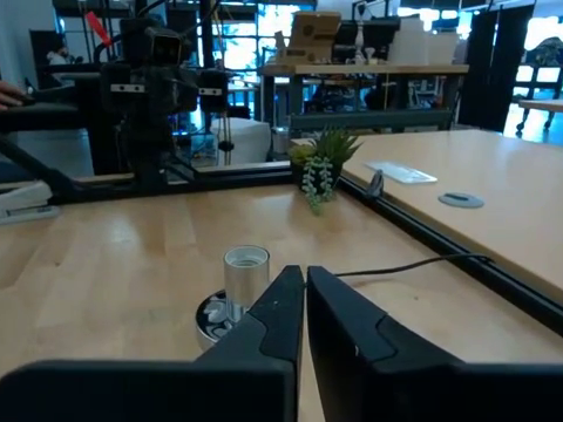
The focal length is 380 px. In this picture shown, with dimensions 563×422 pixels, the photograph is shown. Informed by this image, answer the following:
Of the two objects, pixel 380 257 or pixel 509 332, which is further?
pixel 380 257

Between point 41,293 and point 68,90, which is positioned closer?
point 41,293

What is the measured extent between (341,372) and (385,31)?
291.3 centimetres

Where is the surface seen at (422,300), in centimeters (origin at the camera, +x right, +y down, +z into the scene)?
(15.1, 9.6, 41.5)

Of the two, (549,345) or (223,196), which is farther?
(223,196)

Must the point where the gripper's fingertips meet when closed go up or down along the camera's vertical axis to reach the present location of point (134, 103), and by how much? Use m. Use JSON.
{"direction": "up", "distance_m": 0.180}

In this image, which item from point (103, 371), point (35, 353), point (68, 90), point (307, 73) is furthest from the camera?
point (307, 73)

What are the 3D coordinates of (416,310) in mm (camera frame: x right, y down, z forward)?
(139, 102, 399)

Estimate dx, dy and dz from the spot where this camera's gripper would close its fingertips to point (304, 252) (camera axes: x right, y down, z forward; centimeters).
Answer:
(2.5, 3.7, 40.5)

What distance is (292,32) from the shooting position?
7.563 ft

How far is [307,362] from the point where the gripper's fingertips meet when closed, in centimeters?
24.4

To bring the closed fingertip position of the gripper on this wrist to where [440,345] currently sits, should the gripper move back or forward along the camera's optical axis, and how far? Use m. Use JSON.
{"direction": "forward", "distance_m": 0.238}

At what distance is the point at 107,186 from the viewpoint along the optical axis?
0.694 metres

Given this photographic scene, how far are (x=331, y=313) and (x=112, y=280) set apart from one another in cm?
42.1

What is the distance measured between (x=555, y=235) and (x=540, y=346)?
0.281 meters

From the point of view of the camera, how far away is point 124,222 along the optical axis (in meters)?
0.606

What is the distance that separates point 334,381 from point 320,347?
12 mm

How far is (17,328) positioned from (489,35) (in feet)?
10.804

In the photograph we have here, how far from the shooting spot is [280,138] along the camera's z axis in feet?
8.124

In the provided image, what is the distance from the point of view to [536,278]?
0.432 metres

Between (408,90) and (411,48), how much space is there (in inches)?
13.53

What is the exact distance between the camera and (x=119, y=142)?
2.238ft

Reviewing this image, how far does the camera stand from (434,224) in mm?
587

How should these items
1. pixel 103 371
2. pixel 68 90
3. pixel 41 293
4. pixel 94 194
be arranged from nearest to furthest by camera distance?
pixel 103 371 < pixel 41 293 < pixel 94 194 < pixel 68 90

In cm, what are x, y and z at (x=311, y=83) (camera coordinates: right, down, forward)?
(21.8, -94.4, 284.9)

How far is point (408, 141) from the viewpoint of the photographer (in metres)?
1.266

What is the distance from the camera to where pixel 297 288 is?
89 millimetres
